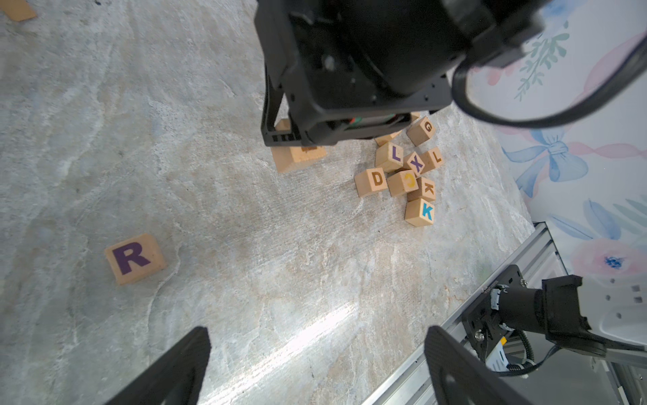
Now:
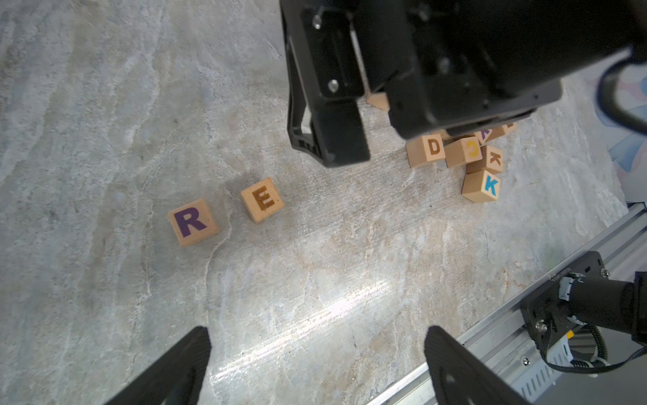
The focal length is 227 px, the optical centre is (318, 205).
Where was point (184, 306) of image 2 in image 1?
[120, 353]
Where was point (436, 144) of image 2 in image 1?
[379, 177]
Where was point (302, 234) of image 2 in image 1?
[257, 264]
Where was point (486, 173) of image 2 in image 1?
[423, 201]
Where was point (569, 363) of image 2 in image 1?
[505, 368]
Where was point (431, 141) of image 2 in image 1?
[374, 173]
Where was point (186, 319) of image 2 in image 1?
[121, 368]
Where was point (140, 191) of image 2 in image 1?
[72, 227]
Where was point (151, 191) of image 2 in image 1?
[86, 226]
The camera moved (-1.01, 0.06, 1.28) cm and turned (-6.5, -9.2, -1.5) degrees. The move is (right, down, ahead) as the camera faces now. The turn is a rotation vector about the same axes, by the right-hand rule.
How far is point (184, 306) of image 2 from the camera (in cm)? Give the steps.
Match in image 1: (120, 353)
Lens distortion: small, but non-square pixels can throw off triangulation
Estimated depth ≈ 20.6 cm
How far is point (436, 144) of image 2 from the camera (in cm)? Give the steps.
Match in image 1: (379, 177)
Lens distortion: small
Corrected for the turn = (379, 177) rotated by (6.5, 9.2, 1.5) degrees = (423, 150)
Parallax in x = 423 - 436 = -13 px
Pixels from centre = 423 - 318 = 105 px
Depth = (focal length × move right - pixels from centre × move ahead) / parallax = (227 × (-1.01) - 105 × 1.28) / (-13) = (-229.27 - 134.4) / (-13) = -363.67 / (-13) = 28.0 cm
